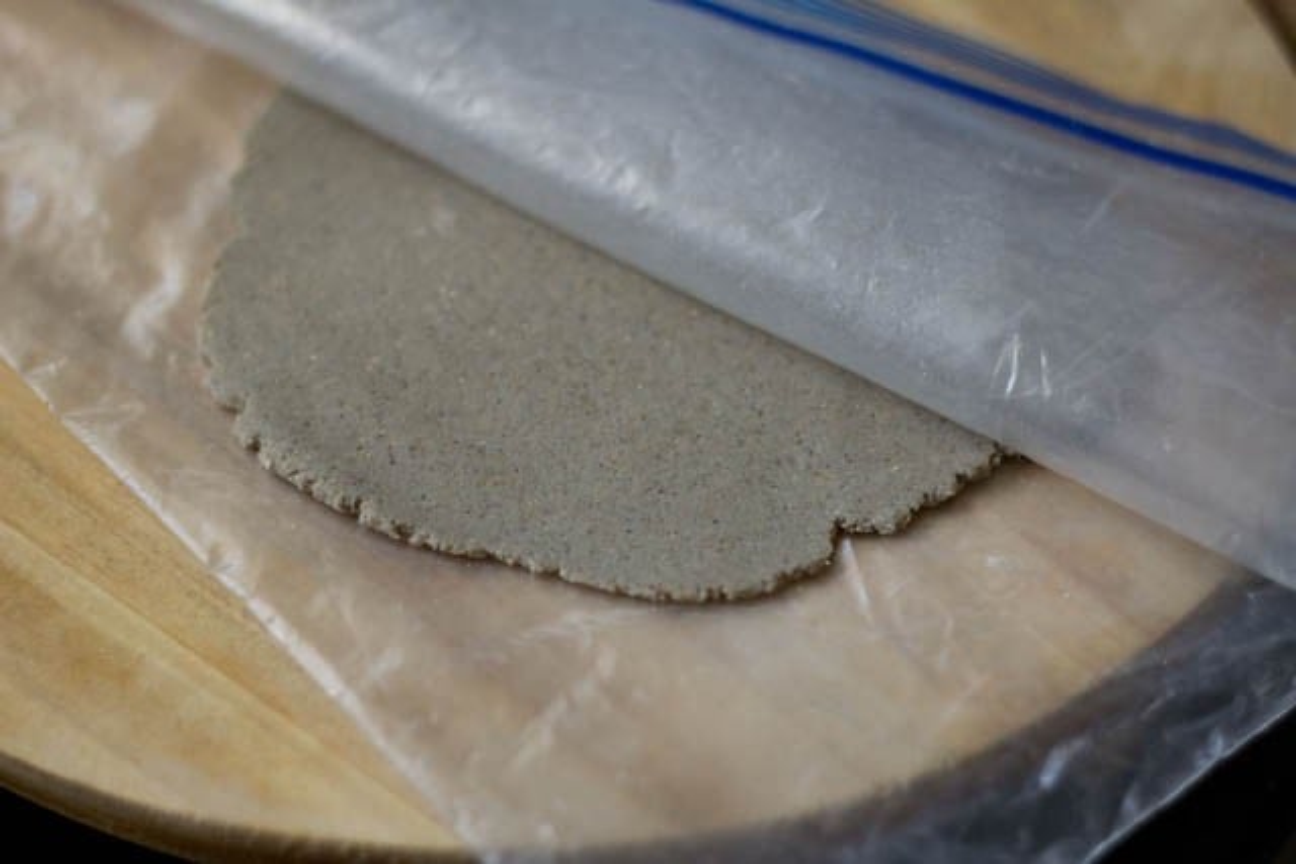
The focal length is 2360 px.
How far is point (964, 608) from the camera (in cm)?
39.4
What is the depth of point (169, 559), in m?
0.40
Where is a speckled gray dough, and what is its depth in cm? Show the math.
Location: (535, 389)
Endpoints: (219, 268), (900, 523)
Size in the image = √((900 - 219)² + (523 - 268)²) = 727 px
Actual size ≈ 13.0 cm
Distance = focal length × actual size / size in the image = 2360 × 13.0 / 727 = 42.2 cm
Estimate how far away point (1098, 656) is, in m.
0.39
